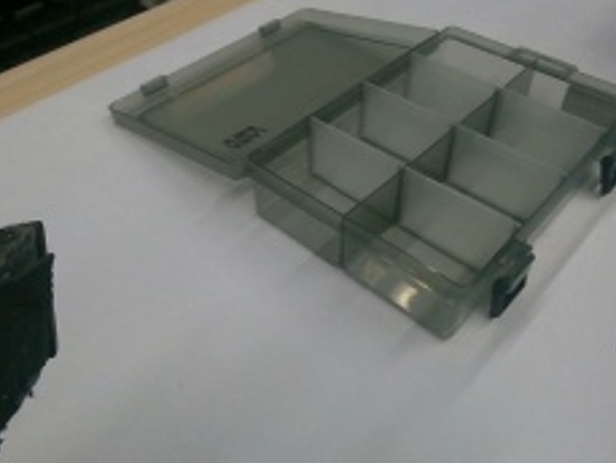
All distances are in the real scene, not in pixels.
**Question:** how far is it the spot at x=157, y=214 to the spot at x=12, y=456
Reply in plain English.
**Answer:** My estimate is 143 millimeters.

**Question:** how far is it the spot at x=407, y=442 to the spot at x=598, y=222
Reply in plain English.
**Answer:** My estimate is 174 millimeters.

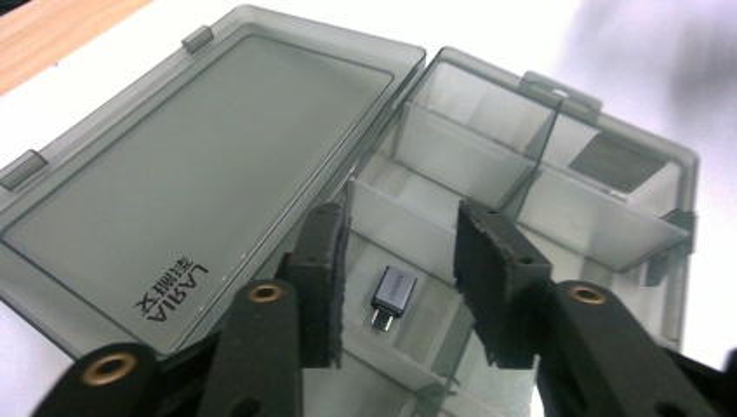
**Question:** how far is it the spot at x=411, y=313 to the spot at x=539, y=117
Reply in plain English.
**Answer:** My estimate is 117 millimeters.

**Question:** how far is it the spot at x=92, y=153 to the spot at x=499, y=63
Reply in plain English.
**Answer:** My estimate is 248 millimeters.

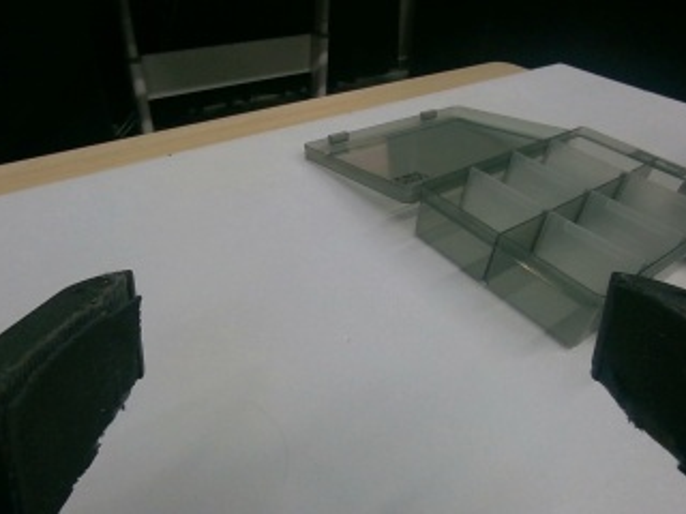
**Question:** how far is it the spot at x=258, y=270 to the spot at x=341, y=253
Reply in plain English.
**Answer:** My estimate is 58 millimeters.

**Question:** how far is it the spot at x=513, y=300 to the spot at x=320, y=26
Reply in plain English.
**Answer:** My estimate is 1797 millimeters.

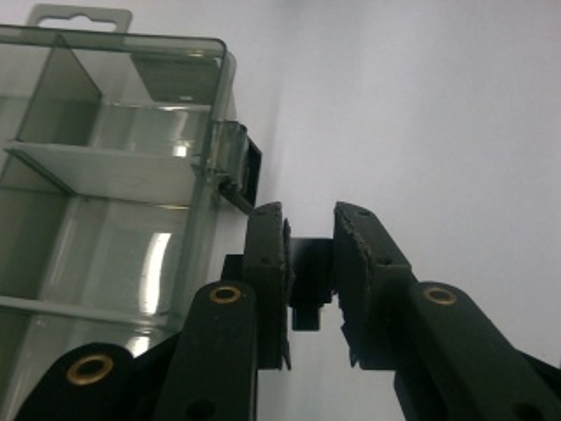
**Question:** how far is it the spot at x=314, y=346 to the spot at x=9, y=67
Reply in plain English.
**Answer:** My estimate is 168 millimeters.

**Question:** how far is it the spot at x=27, y=21 to the spot at x=176, y=285
Reply in plain English.
**Answer:** My estimate is 126 millimeters.

